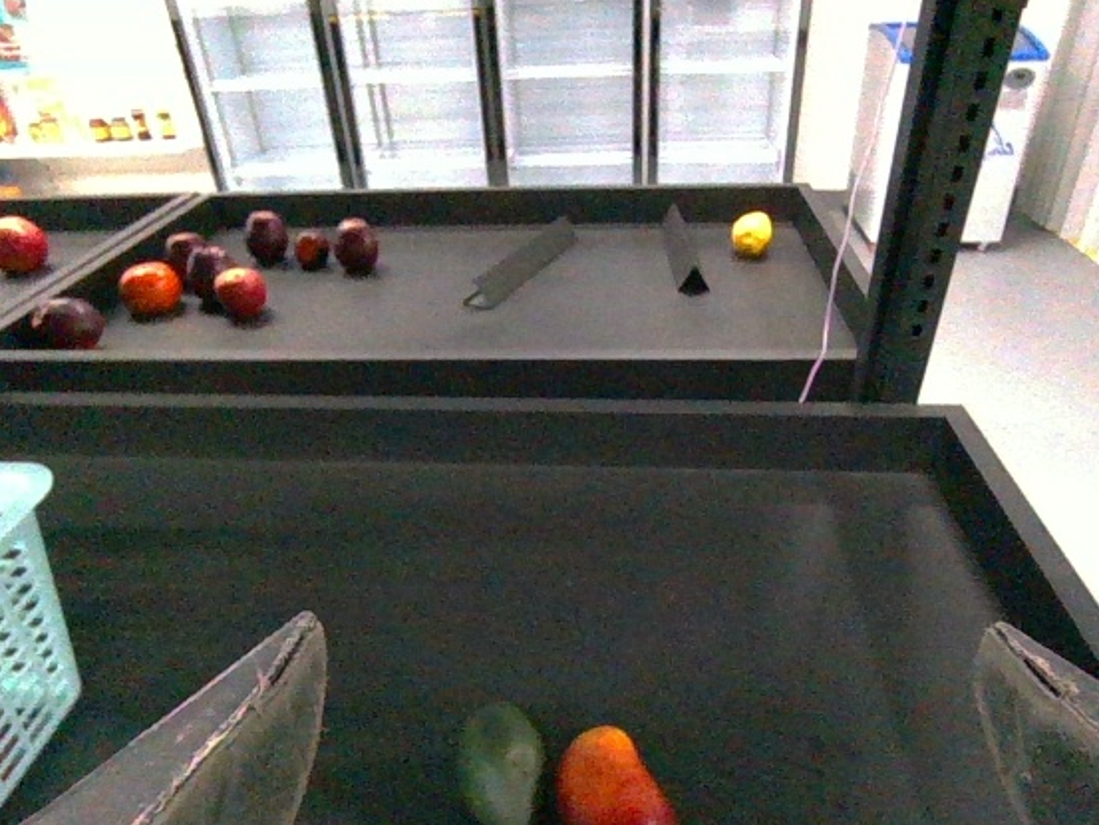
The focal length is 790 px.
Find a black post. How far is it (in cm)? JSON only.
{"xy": [966, 34], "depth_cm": 61.6}
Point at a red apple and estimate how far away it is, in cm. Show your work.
Pixel: (12, 241)
Edge pixels: (13, 215), (13, 273)
Size in the image = 273 - 215 = 58 px
Real size: about 10.0 cm
Depth = focal length * real size / size in the image = 790 * 10.0 / 58 = 136.2 cm
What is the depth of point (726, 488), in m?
0.803
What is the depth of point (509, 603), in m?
0.669
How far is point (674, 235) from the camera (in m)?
1.375
